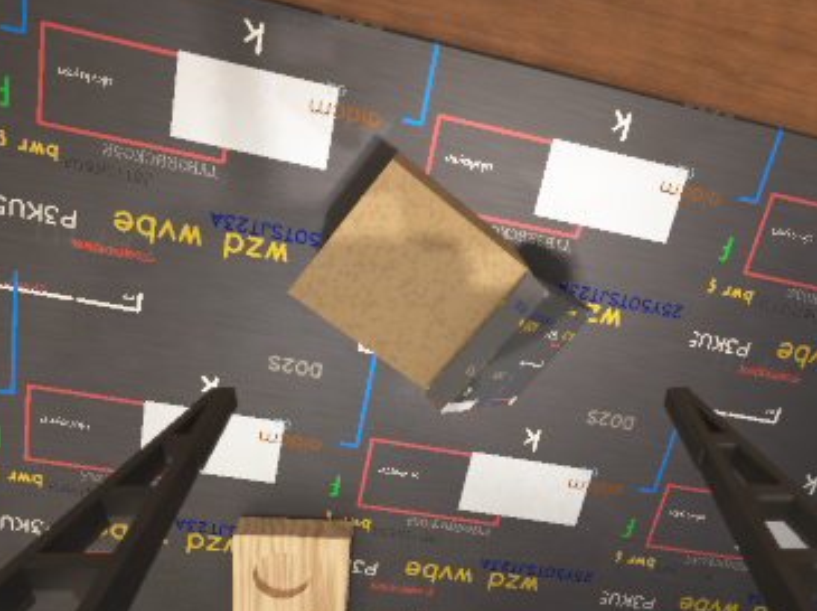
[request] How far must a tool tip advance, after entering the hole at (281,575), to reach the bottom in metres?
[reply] 0.005 metres
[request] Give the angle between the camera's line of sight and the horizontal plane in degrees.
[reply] 71°
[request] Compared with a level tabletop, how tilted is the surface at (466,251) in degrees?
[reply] 0°
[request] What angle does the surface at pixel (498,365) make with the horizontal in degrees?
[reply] 50°
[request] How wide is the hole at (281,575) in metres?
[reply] 0.029 metres
